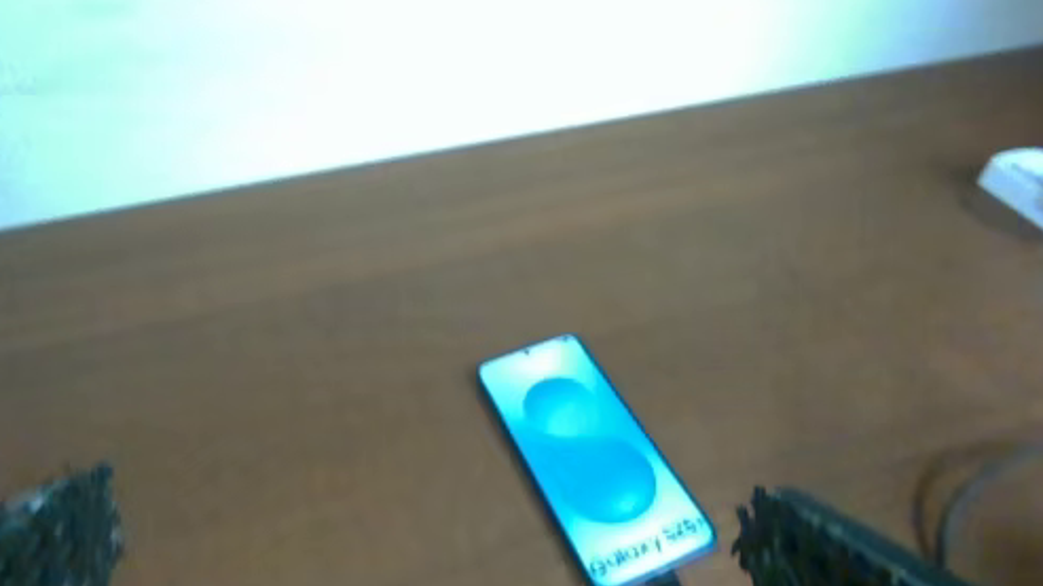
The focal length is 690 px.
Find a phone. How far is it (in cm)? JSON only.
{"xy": [637, 527], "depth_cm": 36.3}
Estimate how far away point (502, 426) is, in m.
0.419
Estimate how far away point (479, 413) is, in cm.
42.5
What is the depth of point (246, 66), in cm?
54.2
